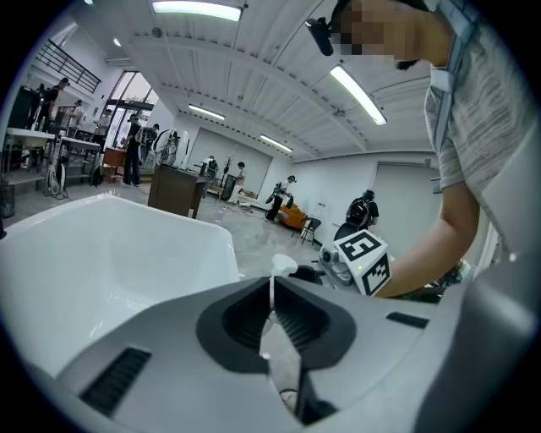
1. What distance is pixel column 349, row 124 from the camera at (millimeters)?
2131 mm.
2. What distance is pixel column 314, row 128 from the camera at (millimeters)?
2868 mm.
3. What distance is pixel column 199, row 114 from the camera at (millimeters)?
3576 mm.
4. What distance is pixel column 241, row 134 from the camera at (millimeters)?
4442 mm.
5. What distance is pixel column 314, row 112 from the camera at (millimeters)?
2260 mm.
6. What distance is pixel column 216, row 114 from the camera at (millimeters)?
3010 mm.
